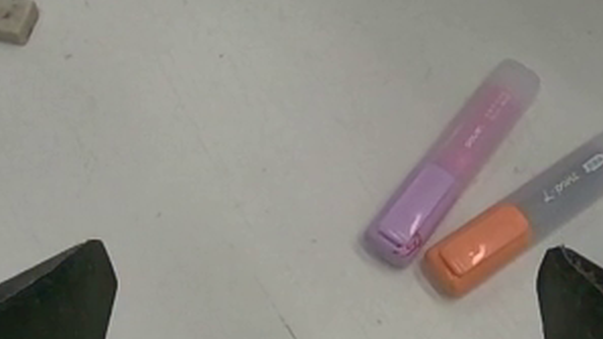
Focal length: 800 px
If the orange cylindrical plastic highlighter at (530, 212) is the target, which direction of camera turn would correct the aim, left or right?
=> right
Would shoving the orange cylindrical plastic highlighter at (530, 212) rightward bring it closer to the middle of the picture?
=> no
